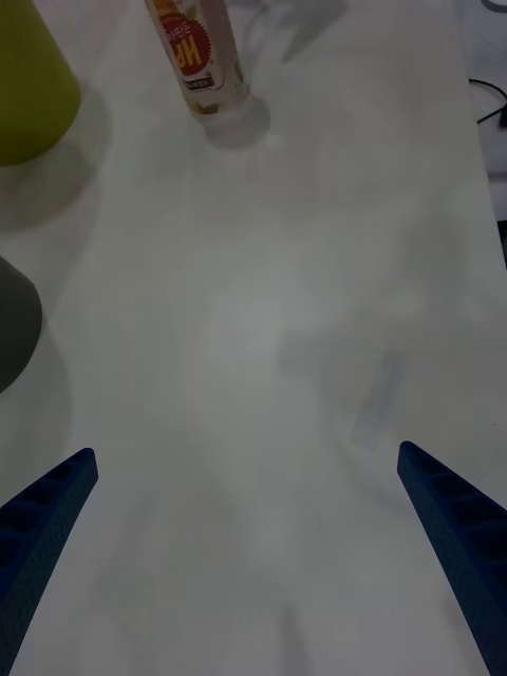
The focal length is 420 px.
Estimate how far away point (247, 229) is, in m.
0.400
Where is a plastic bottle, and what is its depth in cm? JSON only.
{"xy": [207, 64], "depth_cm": 37.9}
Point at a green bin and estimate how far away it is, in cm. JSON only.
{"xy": [26, 85], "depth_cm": 43.3}
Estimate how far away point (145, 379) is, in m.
0.375
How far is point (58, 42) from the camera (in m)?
0.559
